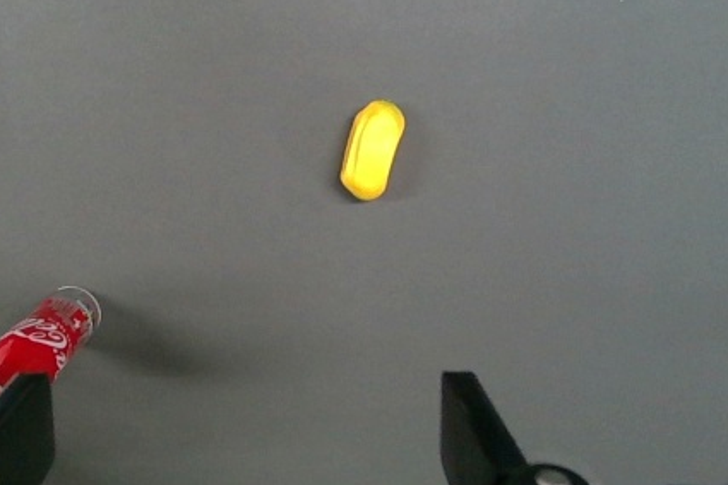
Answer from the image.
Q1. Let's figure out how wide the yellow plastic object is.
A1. ~3.7 cm

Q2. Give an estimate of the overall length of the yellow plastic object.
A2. ~8.1 cm

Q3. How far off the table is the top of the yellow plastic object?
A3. ~4.6 cm

